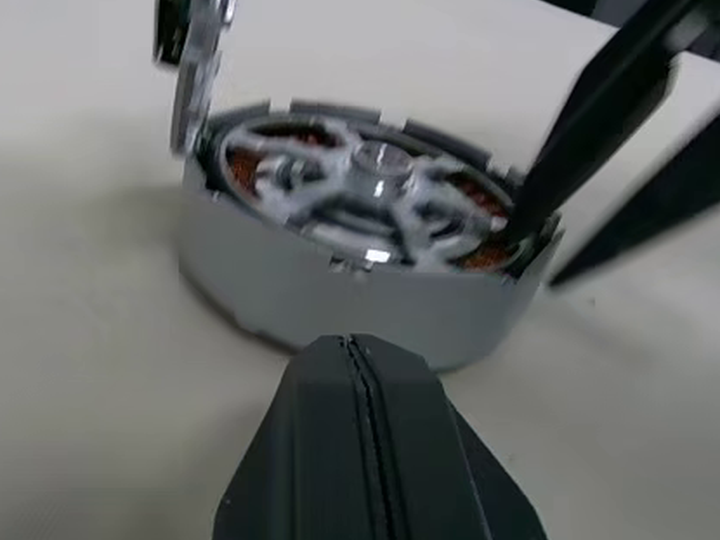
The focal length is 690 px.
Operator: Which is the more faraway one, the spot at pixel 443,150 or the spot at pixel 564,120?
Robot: spot at pixel 443,150
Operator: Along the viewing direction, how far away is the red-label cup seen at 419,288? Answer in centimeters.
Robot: red-label cup not found
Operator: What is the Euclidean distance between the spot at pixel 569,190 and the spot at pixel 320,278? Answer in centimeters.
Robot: 6
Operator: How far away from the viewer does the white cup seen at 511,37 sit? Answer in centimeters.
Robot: not in the image
